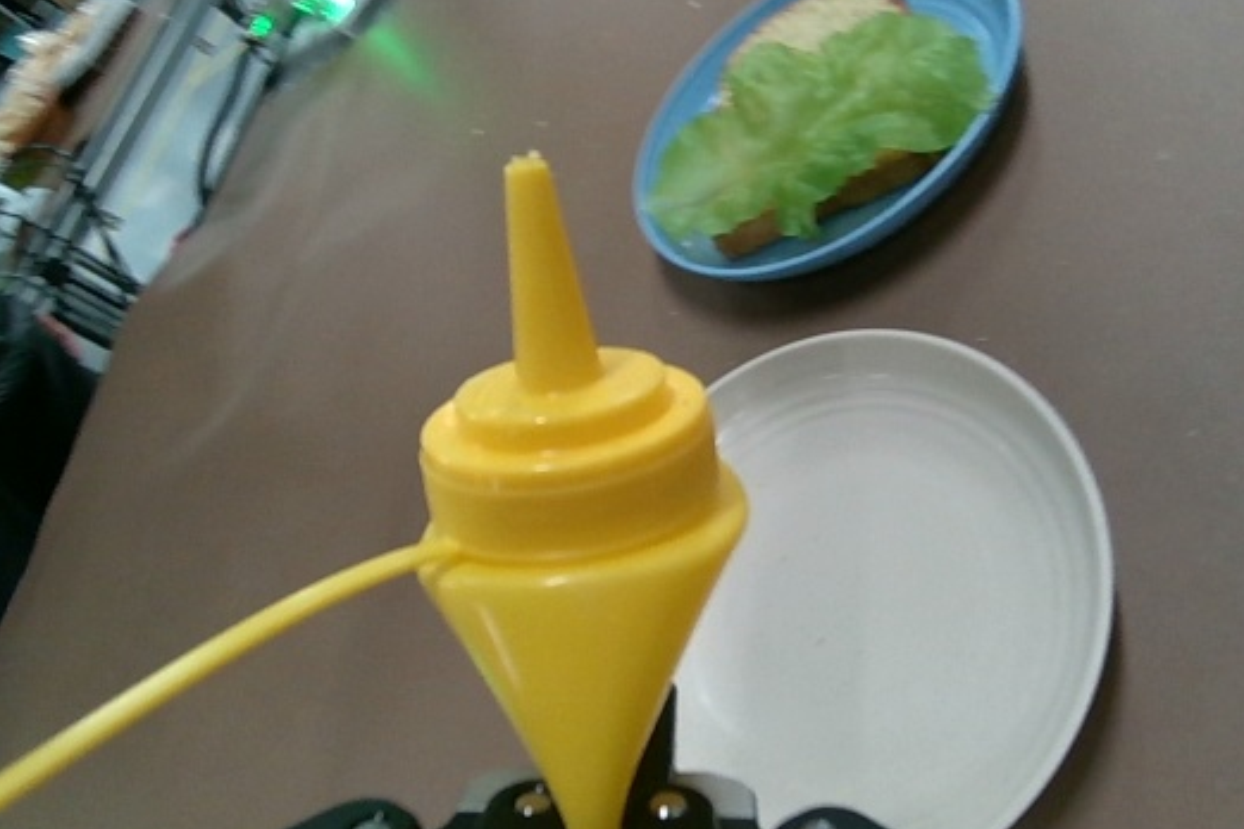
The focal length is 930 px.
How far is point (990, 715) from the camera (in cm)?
27.3
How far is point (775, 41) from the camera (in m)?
0.429
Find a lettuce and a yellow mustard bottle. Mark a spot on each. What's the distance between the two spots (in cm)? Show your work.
Lettuce: at (804, 122), depth ≈ 40.3 cm
Yellow mustard bottle: at (585, 503), depth ≈ 11.1 cm
Offset across the image ≈ 14.8 cm
Depth offset = 40.3 - 11.1 = 29.2 cm
Straight-line distance = √(offset across the image² + depth offset²) = √(14.8² + 29.2²) = 32.7 cm
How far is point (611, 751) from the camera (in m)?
0.114
